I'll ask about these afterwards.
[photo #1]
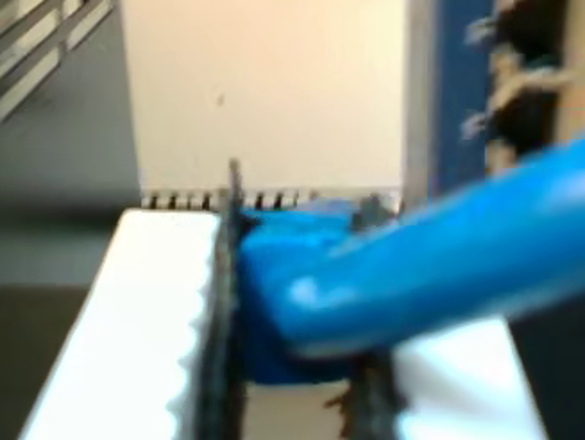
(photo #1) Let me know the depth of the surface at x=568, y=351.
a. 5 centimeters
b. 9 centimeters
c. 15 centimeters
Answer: b.
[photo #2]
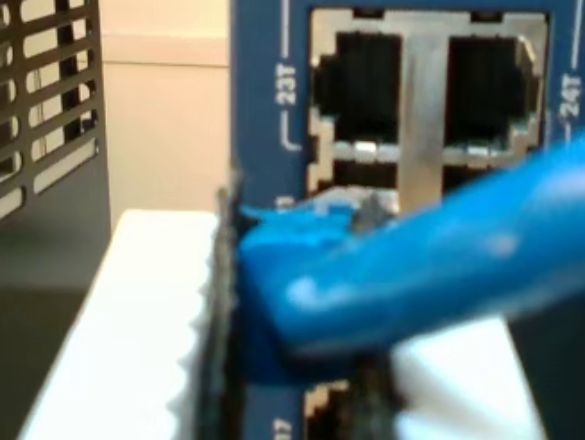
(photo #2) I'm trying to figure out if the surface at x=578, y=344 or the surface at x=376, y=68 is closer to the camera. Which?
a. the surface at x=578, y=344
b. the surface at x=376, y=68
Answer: a.
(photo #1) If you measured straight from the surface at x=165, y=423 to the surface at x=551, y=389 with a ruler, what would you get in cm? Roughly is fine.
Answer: 3 centimeters
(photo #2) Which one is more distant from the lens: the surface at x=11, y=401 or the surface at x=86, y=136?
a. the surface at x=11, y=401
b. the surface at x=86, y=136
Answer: b.
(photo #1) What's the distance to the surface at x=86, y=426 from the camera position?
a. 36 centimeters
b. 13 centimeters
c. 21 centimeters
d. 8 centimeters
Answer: d.
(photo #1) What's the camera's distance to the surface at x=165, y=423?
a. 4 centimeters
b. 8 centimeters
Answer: b.
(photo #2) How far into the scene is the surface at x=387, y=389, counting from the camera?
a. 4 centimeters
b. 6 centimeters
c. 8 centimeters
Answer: c.
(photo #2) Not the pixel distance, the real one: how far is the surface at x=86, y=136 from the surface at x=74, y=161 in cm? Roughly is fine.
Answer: 2 centimeters
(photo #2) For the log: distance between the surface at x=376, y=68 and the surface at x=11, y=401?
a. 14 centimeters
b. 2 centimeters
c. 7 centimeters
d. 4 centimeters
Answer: c.
